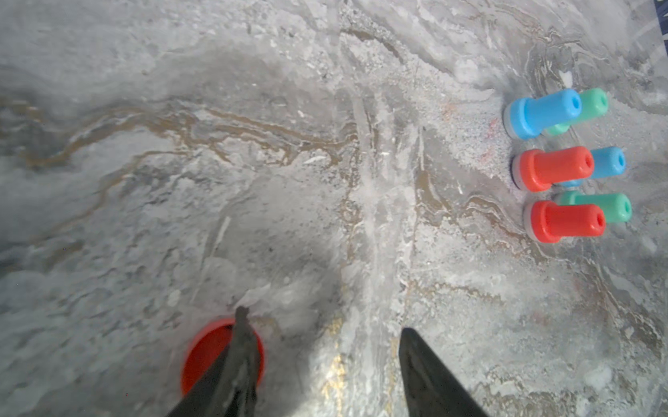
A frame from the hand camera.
[INFO] farther target (the surface at 213,119, the surface at 479,293): surface at 479,293
[INFO] farther target (the red round cap @ 204,354, the surface at 351,391): surface at 351,391
[INFO] farther target (the surface at 22,396, the surface at 285,1): surface at 285,1
[INFO] farther target (the surface at 473,175, the surface at 58,203): surface at 473,175
